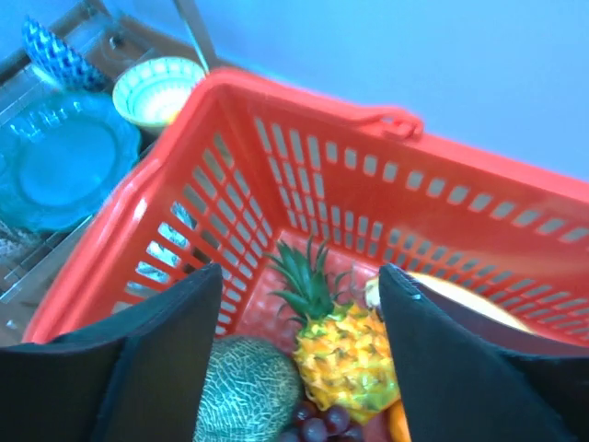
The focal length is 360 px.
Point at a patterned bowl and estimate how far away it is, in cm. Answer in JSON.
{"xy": [50, 52], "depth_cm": 44.8}
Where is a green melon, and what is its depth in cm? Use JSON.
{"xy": [252, 390], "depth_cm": 29.6}
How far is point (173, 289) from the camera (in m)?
0.111
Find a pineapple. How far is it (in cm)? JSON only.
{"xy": [342, 358], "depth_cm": 31.4}
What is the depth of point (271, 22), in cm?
46.8
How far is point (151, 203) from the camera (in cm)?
23.3
